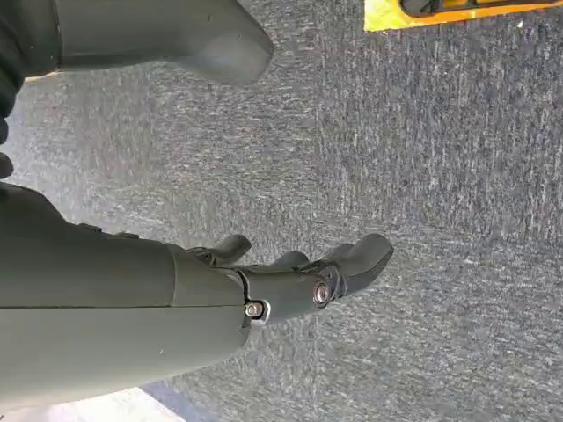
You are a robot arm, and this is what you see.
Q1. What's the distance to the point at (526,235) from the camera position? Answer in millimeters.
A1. Approx. 485 millimeters

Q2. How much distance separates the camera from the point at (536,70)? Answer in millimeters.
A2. Approx. 439 millimeters

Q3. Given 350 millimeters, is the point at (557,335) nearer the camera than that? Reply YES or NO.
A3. NO

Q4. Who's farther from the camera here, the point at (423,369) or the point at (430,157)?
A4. The point at (423,369)

